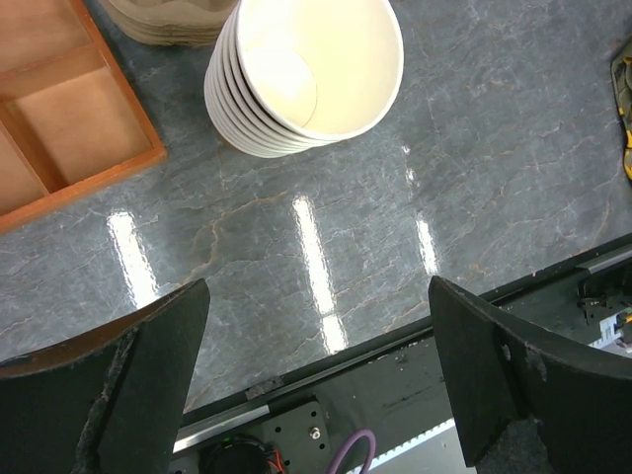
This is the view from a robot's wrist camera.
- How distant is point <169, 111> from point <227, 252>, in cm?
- About 13.8 cm, straight-line.
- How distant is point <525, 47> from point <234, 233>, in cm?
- About 42.8 cm, straight-line.
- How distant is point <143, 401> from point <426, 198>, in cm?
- About 39.8 cm, straight-line.
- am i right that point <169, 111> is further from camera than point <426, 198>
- No.
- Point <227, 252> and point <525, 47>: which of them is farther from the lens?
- Point <525, 47>.
